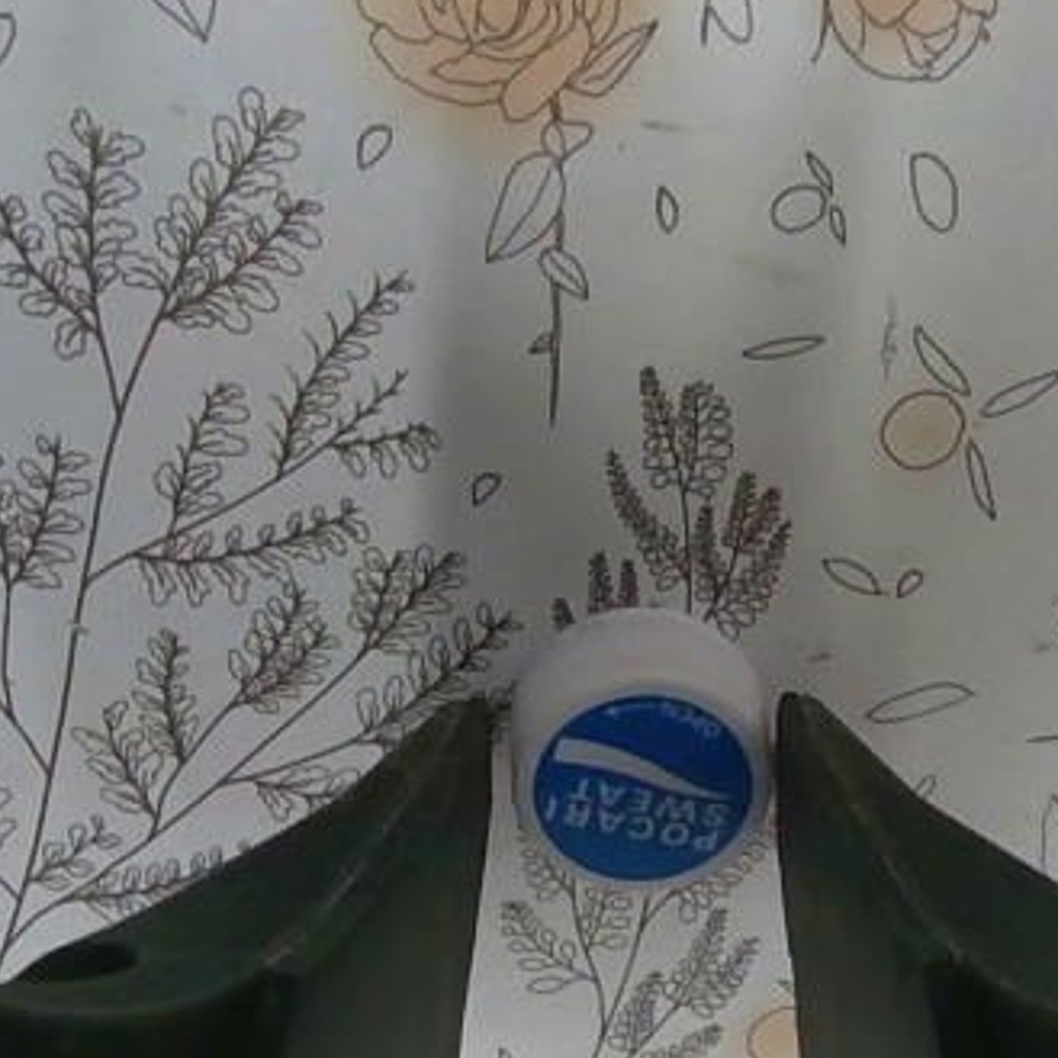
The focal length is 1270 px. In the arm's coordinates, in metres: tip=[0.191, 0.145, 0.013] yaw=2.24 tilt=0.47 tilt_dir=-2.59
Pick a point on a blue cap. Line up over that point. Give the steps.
Blue cap: pixel (635, 763)
Going straight down, the gripper lands at: (629, 723)
Error right in the picture ≈ 0.000 m
Error up in the picture ≈ 0.002 m
Picture right, in the arm's axes = (cos(yaw), sin(yaw)) = (cos(2.24), sin(2.24)) = (-0.620, 0.784)
Picture up, in the arm's axes = (-sin(yaw), cos(yaw)) = (-0.784, -0.620)
Move = error right · picture right + error up · picture up = 0.000 · (-0.620, 0.784) + 0.002 · (-0.784, -0.620) = (-0.002, -0.001) m
Goal = tip + move = (0.191, 0.145) + (-0.002, -0.001) = (0.189, 0.144) m
Distance to move = √((-0.002)² + (-0.001)²) = 0.002 m
Lined up already (within 0.02 m)? 0.002 < 0.02, so yes
